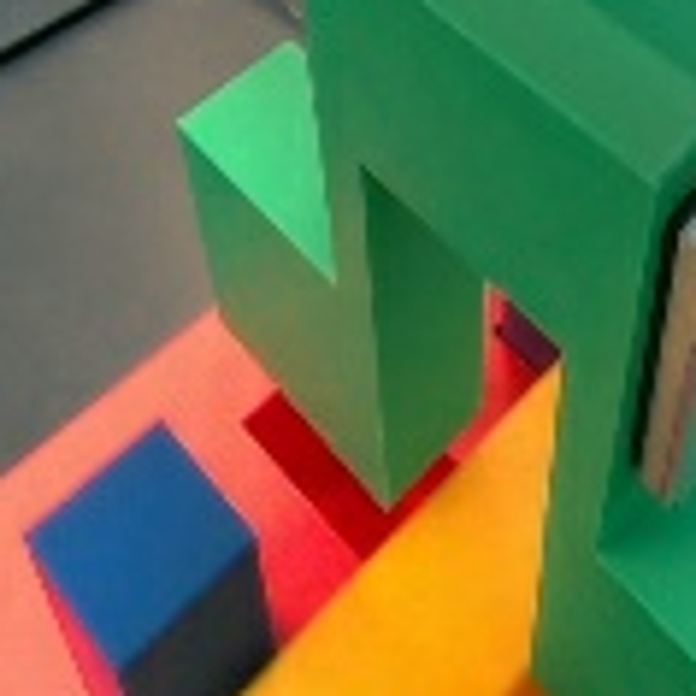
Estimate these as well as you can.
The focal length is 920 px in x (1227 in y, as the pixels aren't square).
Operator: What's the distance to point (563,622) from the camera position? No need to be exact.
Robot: 0.15 meters
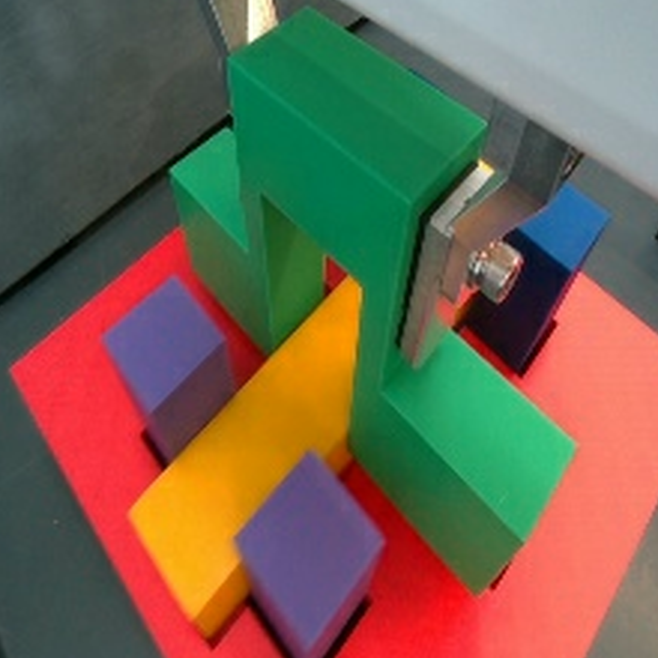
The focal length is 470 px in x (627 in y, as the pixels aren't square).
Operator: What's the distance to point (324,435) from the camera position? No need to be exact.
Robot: 0.17 meters
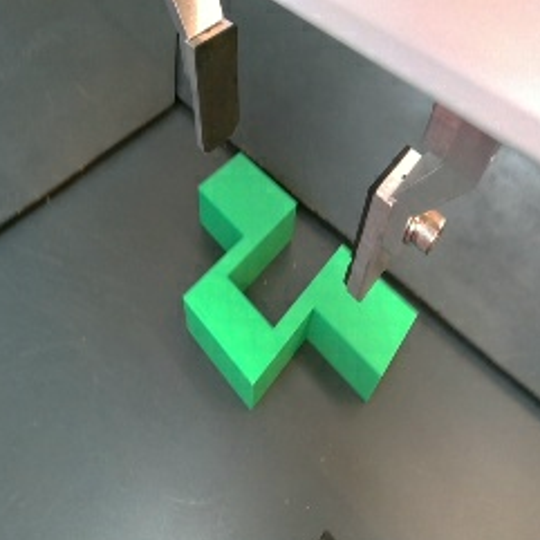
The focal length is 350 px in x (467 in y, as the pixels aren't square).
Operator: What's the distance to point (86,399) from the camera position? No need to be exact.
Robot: 0.21 meters
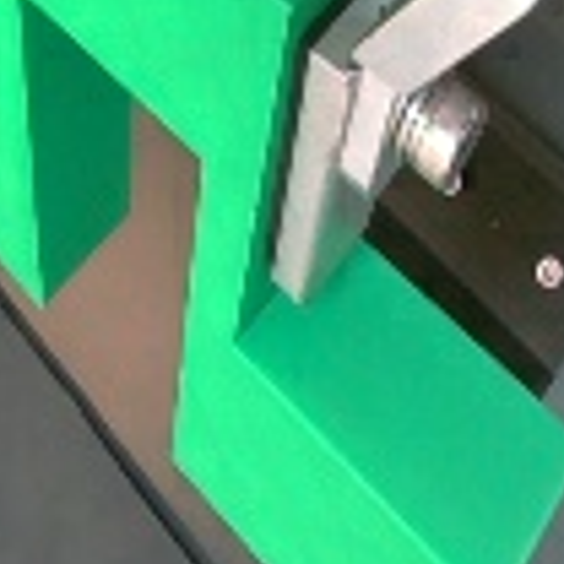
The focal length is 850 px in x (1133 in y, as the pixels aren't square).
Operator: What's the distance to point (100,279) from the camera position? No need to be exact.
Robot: 0.48 meters
